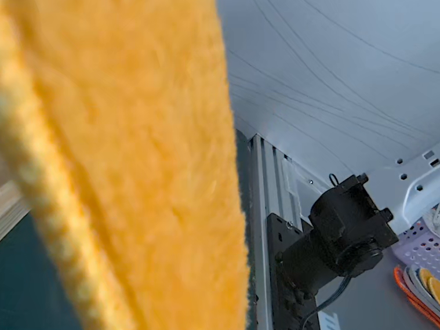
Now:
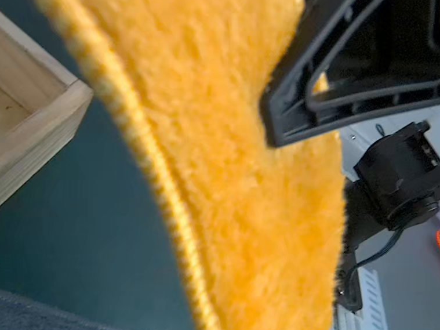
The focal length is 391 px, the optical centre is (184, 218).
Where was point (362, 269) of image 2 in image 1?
[321, 314]
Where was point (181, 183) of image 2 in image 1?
moved
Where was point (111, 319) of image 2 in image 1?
out of view
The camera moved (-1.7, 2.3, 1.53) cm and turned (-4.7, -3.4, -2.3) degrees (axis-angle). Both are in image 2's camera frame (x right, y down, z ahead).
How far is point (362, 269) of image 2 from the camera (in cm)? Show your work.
In image 1: (321, 314)
Lens distortion: small, but non-square pixels can throw off triangulation
Depth by eye ≈ 49.8 cm
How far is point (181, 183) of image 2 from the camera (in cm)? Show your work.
In image 1: it moved, so can't triangulate
Depth by eye ≈ 8.2 cm
